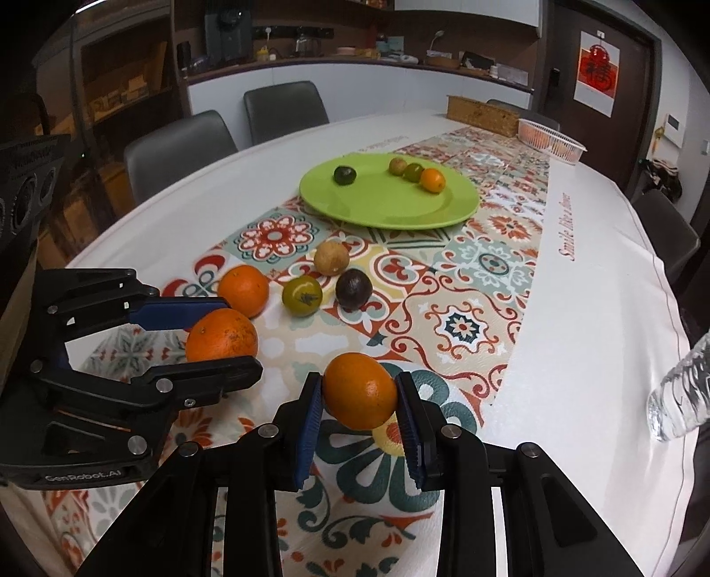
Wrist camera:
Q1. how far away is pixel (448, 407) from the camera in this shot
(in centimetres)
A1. 15.2 centimetres

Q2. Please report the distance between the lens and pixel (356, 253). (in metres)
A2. 0.245 metres

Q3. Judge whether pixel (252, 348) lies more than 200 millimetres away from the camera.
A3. Nope

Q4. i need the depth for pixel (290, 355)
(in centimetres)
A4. 17.6 centimetres

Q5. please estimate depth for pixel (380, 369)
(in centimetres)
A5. 10.9 centimetres

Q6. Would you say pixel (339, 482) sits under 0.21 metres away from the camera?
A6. Yep

